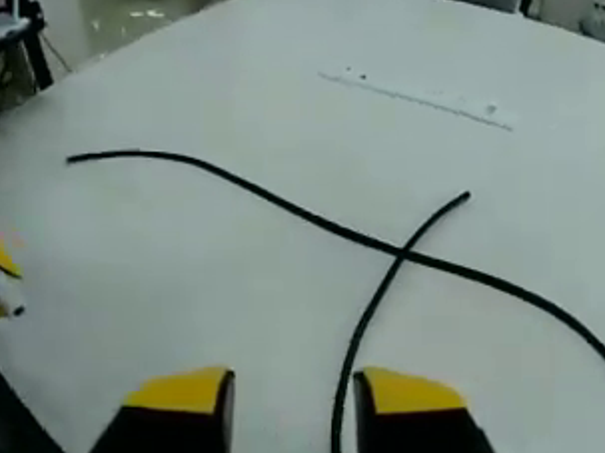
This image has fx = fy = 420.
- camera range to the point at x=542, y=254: 355 millimetres
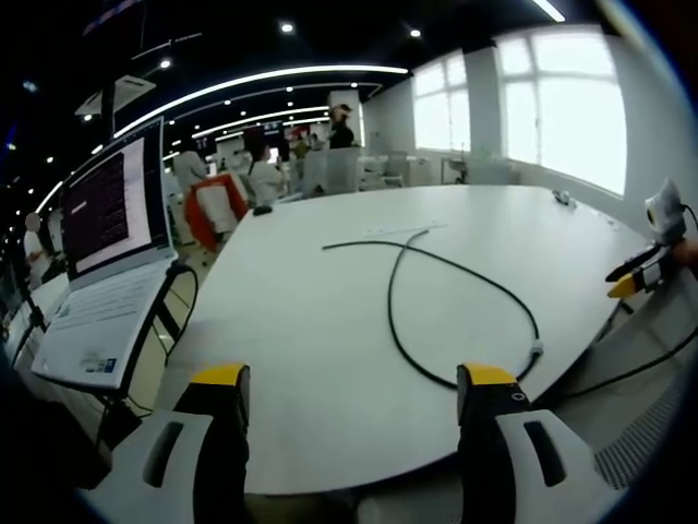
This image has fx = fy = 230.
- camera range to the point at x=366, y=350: 314 millimetres
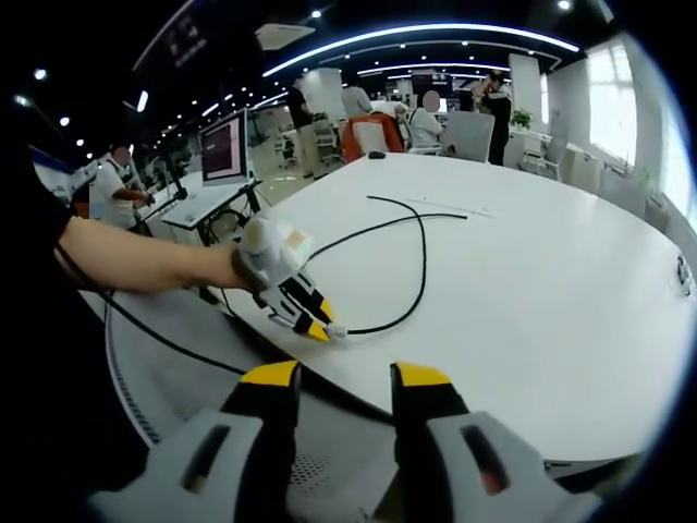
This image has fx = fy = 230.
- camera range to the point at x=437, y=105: 2158 millimetres
